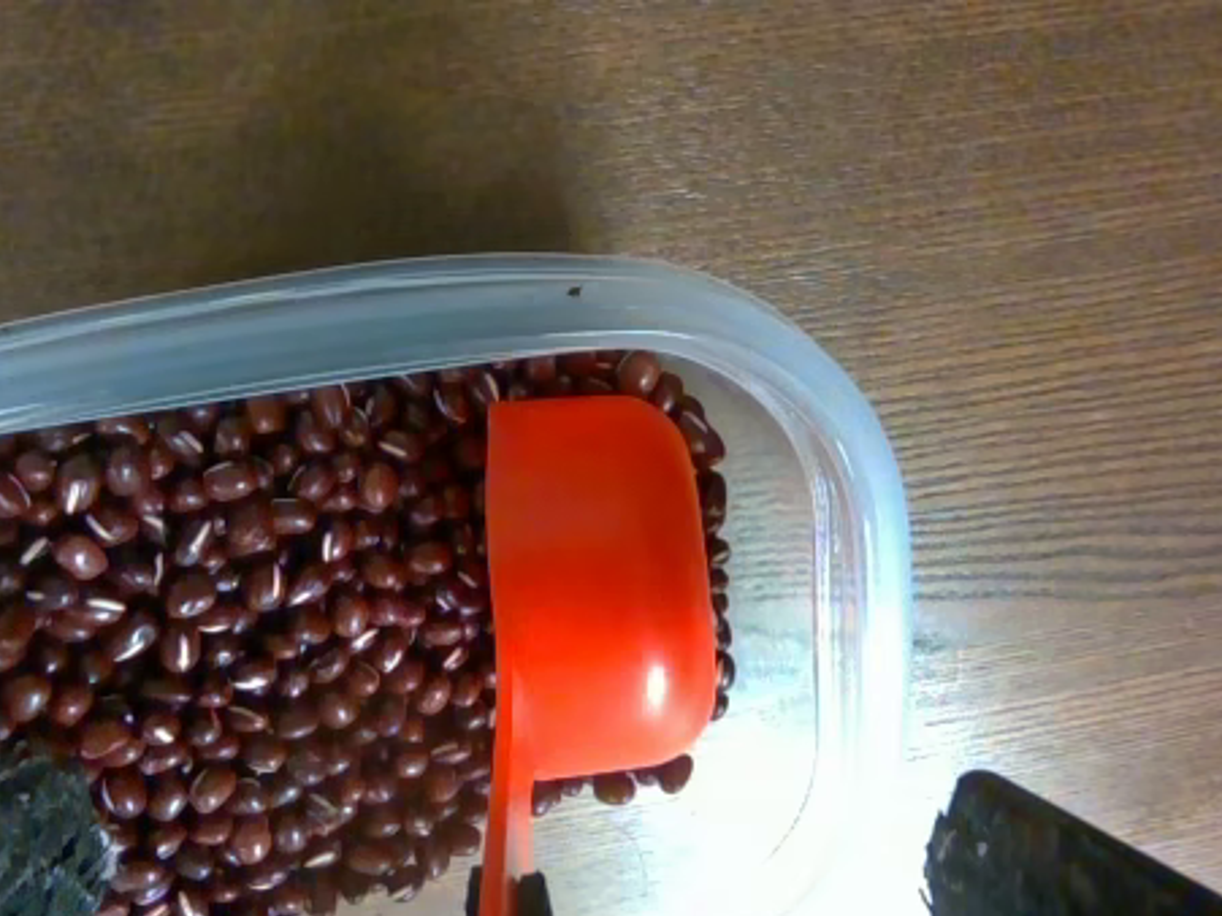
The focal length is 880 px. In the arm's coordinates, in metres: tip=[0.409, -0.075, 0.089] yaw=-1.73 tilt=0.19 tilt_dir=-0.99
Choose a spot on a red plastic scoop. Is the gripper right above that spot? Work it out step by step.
Red plastic scoop: at (602, 613)
Where the gripper would land: (481, 607)
Offset right in the image ~ 0.015 m
Offset up in the image ~ 0.008 m
Image right, in the arm's axes = (cos(yaw), sin(yaw)) = (cos(-1.73), sin(-1.73)) = (-0.159, -0.987)
Image up, in the arm's axes = (-sin(yaw), cos(yaw)) = (0.987, -0.159)
Move = offset right * image right + offset up * image up = 0.015 * (-0.159, -0.987) + 0.008 * (0.987, -0.159) = (0.006, -0.016) m
New position = tip + move = (0.409, -0.075) + (0.006, -0.016) = (0.415, -0.091) m
Length of the move = sqrt(0.006**2 + (-0.016)**2) = 0.017 m
Lined up (within 0.02 m)? 0.017 < 0.02, so yes
